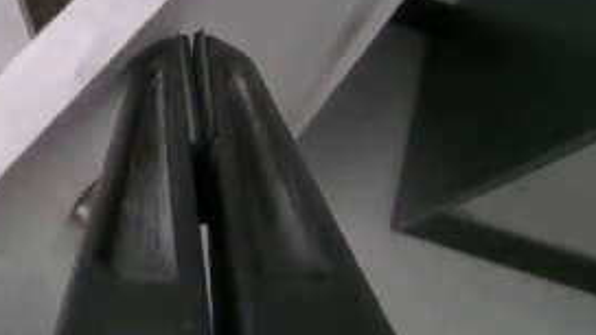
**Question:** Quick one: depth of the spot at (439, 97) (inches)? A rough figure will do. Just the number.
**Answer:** 38

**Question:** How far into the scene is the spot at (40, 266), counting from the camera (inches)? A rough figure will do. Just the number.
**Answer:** 36

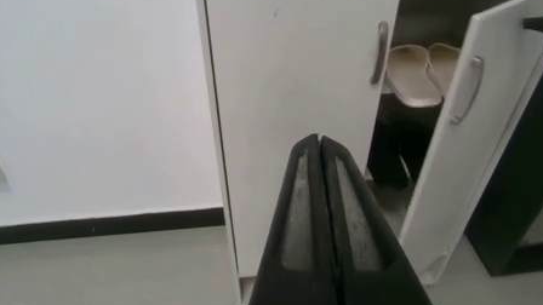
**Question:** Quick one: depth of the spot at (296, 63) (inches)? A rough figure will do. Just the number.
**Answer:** 24

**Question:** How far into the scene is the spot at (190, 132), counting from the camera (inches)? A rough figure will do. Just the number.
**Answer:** 41

